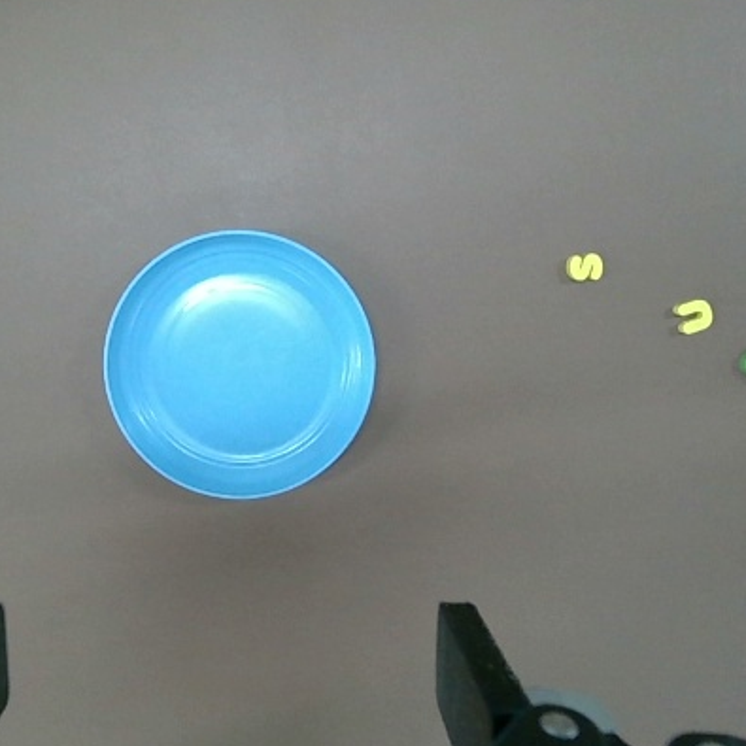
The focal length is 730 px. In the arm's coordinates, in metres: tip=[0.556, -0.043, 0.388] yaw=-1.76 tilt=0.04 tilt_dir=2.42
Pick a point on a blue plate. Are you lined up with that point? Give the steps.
Blue plate: pixel (240, 342)
Going straight down, the gripper lands at: (267, 363)
Gap right in the picture ≈ -0.019 m
Gap up in the picture ≈ 0.016 m
Picture right, in the arm's axes = (cos(yaw), sin(yaw)) = (cos(-1.76), sin(-1.76)) = (-0.188, -0.982)
Picture up, in the arm's axes = (-sin(yaw), cos(yaw)) = (0.982, -0.188)
Move = gap right × picture right + gap up × picture up = -0.019 × (-0.188, -0.982) + 0.016 × (0.982, -0.188) = (0.019, 0.016) m
New position = tip + move = (0.556, -0.043) + (0.019, 0.016) = (0.575, -0.027) m
Length of the move = √(0.019² + 0.016²) = 0.025 m
Lined up (within 0.02 m)? 0.025 ≥ 0.02, so no
